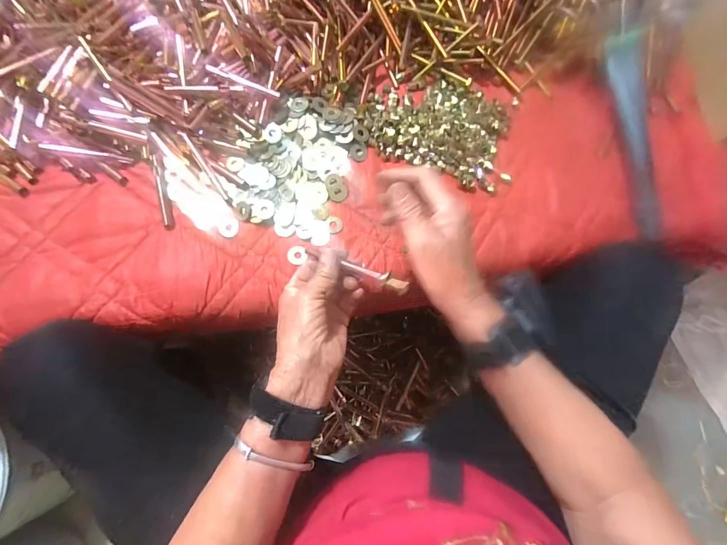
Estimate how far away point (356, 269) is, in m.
0.34
